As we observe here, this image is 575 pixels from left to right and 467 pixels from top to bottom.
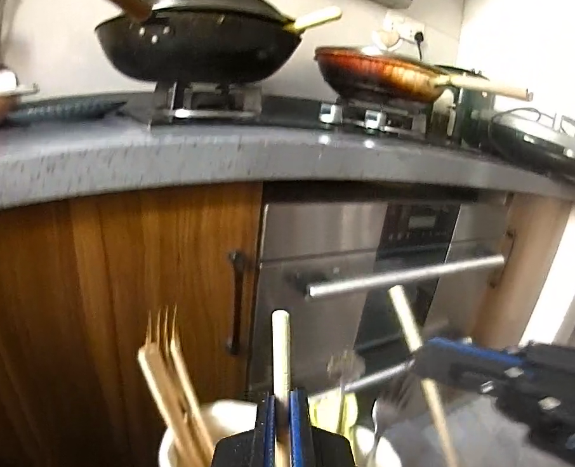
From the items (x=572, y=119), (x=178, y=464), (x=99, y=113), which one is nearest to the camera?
(x=178, y=464)

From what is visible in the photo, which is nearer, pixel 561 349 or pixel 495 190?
pixel 561 349

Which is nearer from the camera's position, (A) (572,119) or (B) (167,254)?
(B) (167,254)

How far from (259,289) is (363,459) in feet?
0.925

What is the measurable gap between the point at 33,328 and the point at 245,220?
0.908ft

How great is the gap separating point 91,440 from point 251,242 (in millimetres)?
360

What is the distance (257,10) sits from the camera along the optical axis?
1.682 ft

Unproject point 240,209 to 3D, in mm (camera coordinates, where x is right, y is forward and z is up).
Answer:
(-53, 448, 28)

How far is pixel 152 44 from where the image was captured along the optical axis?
1.601ft

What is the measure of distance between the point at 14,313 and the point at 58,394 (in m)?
0.131

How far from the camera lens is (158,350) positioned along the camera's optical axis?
0.696ft

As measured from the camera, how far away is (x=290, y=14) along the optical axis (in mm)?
955

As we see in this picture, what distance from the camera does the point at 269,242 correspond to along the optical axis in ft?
1.590

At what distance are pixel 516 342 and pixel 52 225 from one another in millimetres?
1333

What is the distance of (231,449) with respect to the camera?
0.088m

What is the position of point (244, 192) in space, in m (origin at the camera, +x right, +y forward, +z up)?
(-0.048, 0.442, 0.047)

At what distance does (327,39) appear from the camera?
103.4 cm

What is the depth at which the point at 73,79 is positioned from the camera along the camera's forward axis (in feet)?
2.452

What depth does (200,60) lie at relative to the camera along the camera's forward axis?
0.533 m

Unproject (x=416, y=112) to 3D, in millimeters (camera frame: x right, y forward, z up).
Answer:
(294, 848, 290)

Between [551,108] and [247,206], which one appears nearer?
[247,206]

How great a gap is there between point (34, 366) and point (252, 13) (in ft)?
1.793

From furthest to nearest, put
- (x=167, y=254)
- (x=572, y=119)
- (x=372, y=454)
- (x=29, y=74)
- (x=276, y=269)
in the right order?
1. (x=572, y=119)
2. (x=29, y=74)
3. (x=276, y=269)
4. (x=167, y=254)
5. (x=372, y=454)
